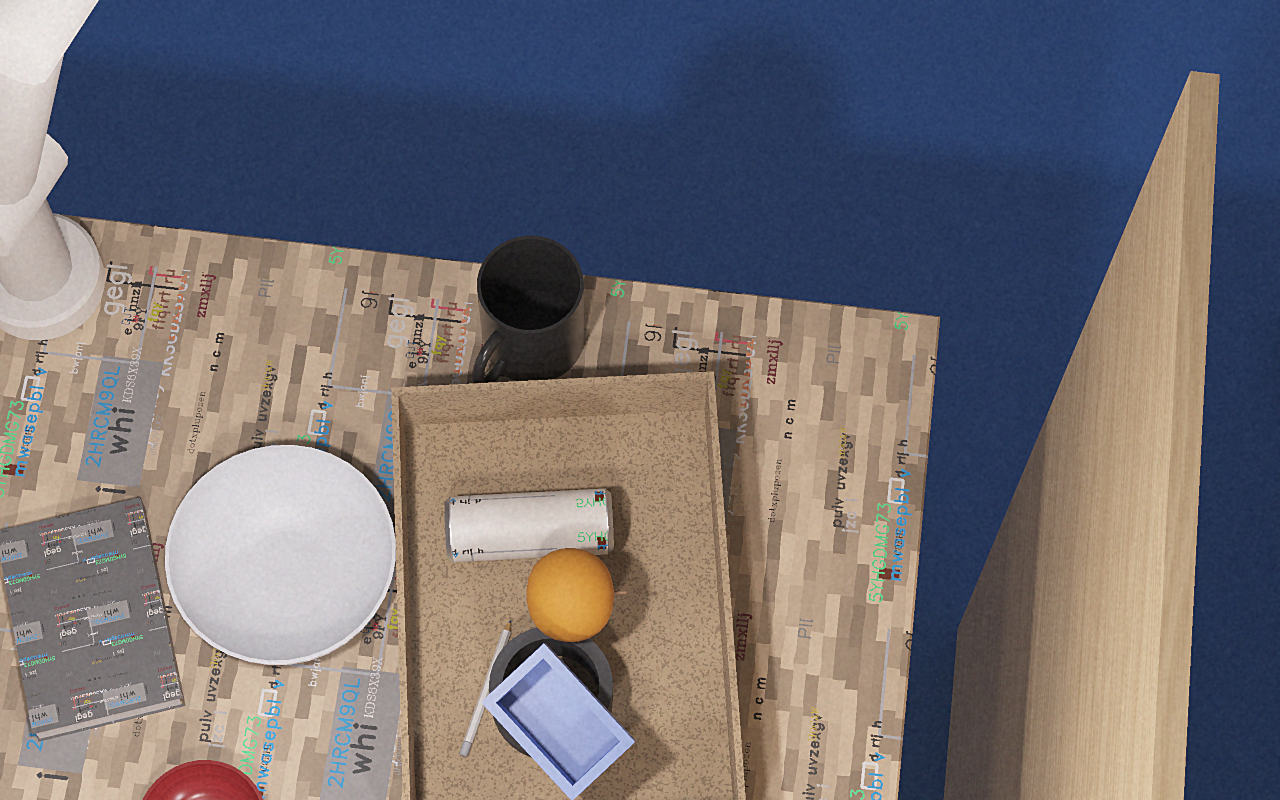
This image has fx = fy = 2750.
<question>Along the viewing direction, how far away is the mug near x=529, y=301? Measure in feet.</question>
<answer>7.6</answer>
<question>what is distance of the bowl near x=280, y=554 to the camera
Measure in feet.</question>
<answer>7.3</answer>
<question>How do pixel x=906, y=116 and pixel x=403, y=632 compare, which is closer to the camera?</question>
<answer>pixel x=403, y=632</answer>
